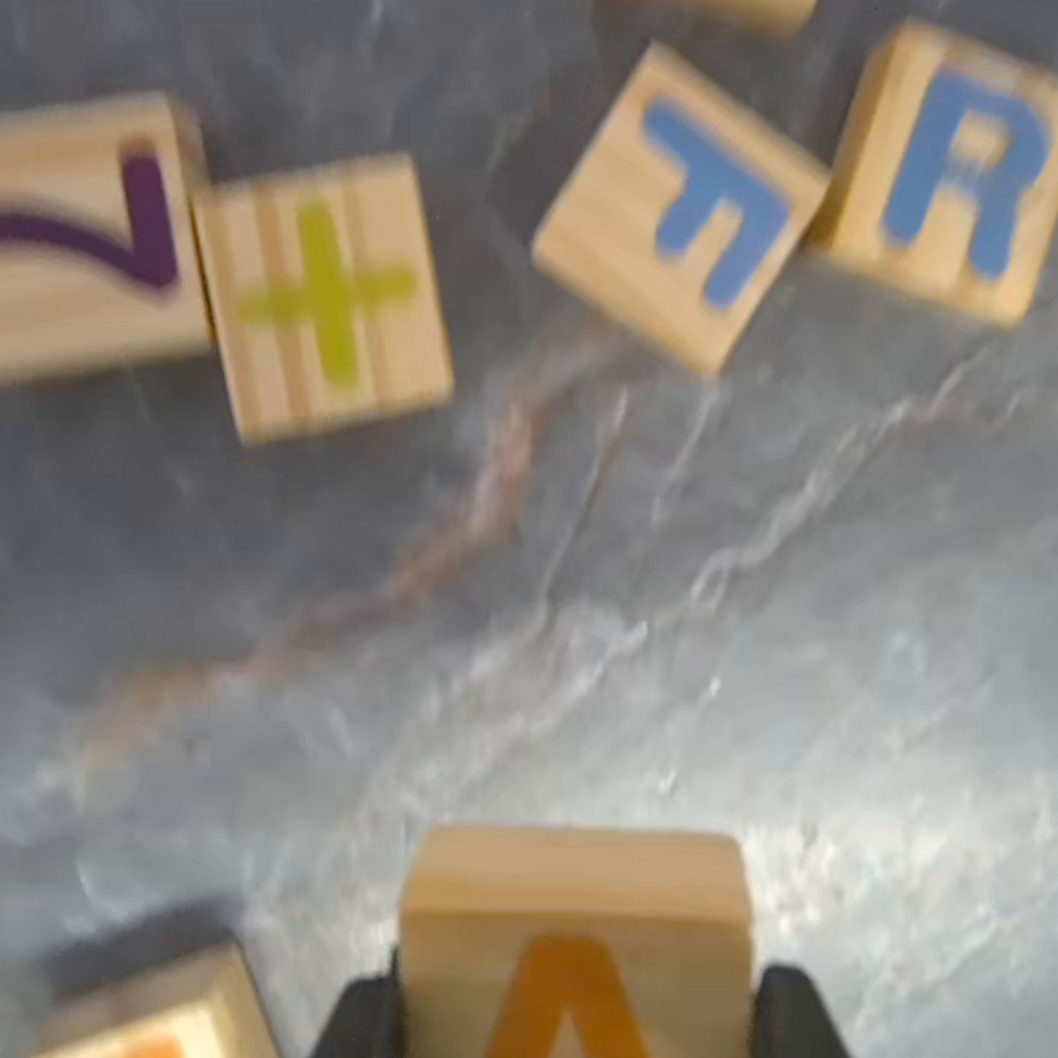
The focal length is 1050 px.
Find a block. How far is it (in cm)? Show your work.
Location: (570, 935)
Endpoints: (406, 1029), (748, 1038)
Apparent size = sqrt((748 - 406)**2 + (1038 - 1029)**2) = 342 px
Real size ~ 2.7 cm
Depth = focal length * real size / apparent size = 1050 * 2.7 / 342 = 8.3 cm
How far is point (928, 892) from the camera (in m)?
0.164
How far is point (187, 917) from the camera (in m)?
0.158
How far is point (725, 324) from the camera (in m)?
0.141
